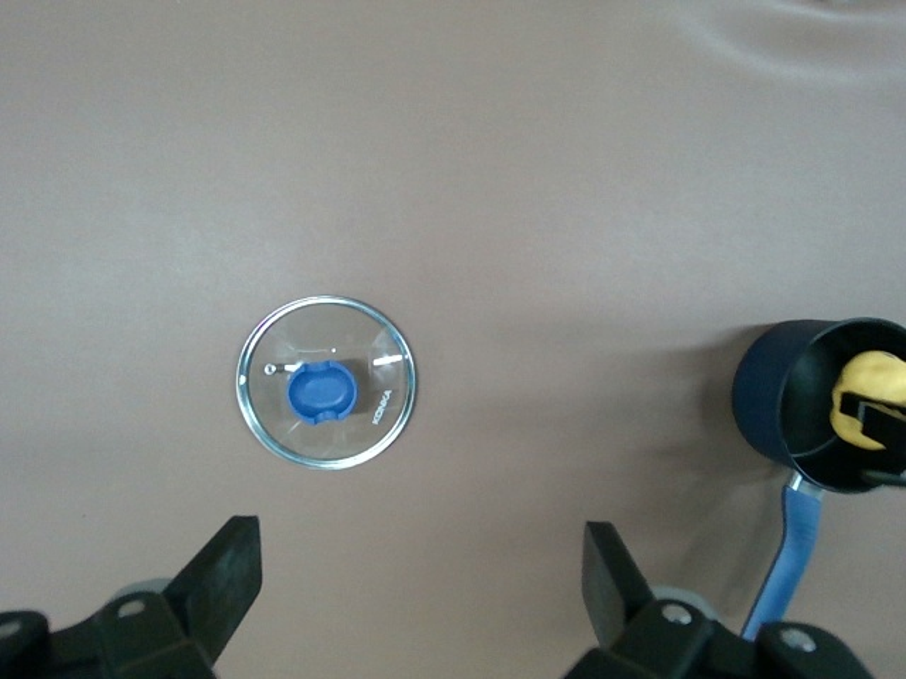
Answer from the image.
A gripper closing on the blue knob at [322, 389] needs an opening of about 7 cm.
The blue knob at [322, 389] sits 50 cm from the camera.
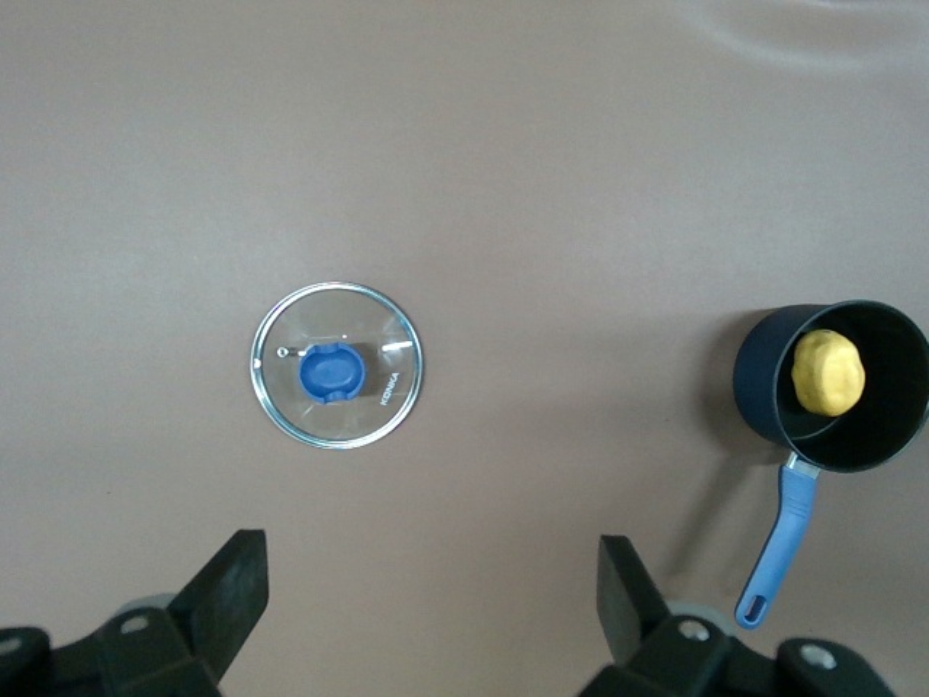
The blue knob at [330, 366] sits 54 cm from the camera.
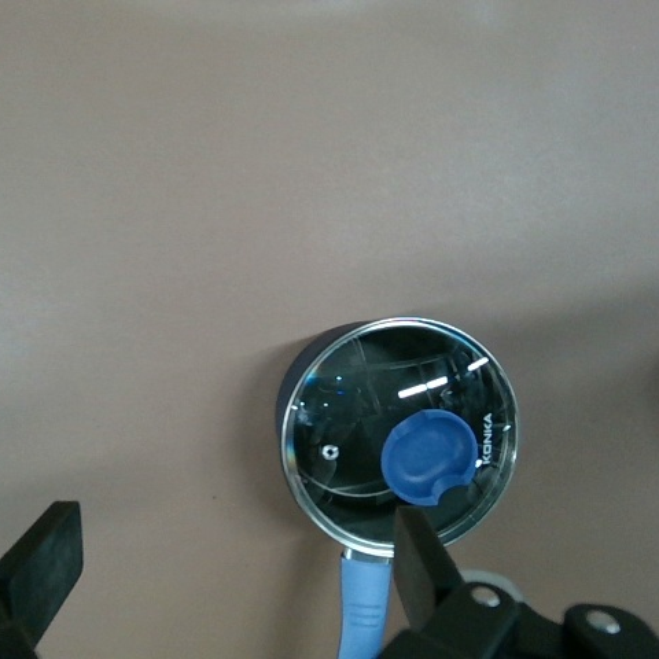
The blue knob at [430, 452] sits 33 cm from the camera.
